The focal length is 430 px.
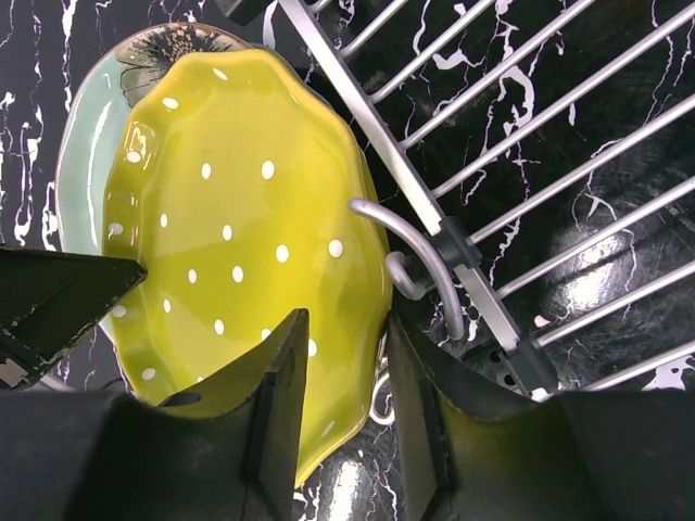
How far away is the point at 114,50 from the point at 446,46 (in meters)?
0.177

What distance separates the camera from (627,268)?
185 millimetres

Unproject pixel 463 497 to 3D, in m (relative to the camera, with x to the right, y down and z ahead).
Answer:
(0.016, 0.034, 0.061)

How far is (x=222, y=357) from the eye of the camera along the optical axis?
220mm

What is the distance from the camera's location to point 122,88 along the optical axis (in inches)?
9.45

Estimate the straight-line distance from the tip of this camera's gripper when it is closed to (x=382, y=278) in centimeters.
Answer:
2.1

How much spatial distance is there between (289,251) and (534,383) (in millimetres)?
107

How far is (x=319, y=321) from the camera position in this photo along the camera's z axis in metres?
0.169

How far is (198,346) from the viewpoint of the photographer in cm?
22.9

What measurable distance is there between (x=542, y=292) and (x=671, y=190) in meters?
0.066

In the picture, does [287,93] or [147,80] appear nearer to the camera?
[287,93]

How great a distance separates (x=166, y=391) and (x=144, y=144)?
134 mm

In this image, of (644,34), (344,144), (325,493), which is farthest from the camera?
(325,493)

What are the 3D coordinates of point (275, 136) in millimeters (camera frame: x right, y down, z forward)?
(-32, -54, 177)

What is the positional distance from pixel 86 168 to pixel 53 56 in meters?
0.132

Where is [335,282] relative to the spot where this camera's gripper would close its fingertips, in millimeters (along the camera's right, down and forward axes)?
(-5, -13, 12)

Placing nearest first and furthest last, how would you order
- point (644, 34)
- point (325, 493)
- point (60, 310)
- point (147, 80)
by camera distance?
point (644, 34) → point (60, 310) → point (147, 80) → point (325, 493)

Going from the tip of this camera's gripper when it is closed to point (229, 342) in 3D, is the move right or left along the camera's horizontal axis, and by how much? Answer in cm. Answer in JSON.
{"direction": "left", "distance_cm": 6.0}

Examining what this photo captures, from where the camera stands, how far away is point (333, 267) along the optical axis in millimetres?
161

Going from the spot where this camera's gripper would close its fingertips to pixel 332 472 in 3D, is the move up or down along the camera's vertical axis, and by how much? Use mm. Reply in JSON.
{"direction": "down", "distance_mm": 112}

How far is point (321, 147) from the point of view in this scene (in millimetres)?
158

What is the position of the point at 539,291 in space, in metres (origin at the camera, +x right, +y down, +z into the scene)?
(0.089, 0.012, 0.201)

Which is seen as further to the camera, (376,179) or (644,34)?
(376,179)

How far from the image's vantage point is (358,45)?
21.5 centimetres

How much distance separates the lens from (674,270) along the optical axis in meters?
0.177

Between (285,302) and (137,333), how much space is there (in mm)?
119

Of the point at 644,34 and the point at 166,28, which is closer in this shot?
the point at 644,34
